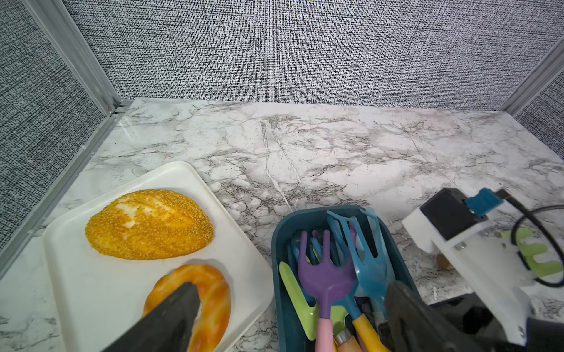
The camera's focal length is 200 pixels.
Aiming the tool tip at the glazed doughnut at 210,325 without moving forward requires 88 mm to the left and 150 mm down.
For alignment with the dark teal storage box at 308,219, the direction of travel is right.
The lateral correction needed for the white tray at 102,286 is to the left.
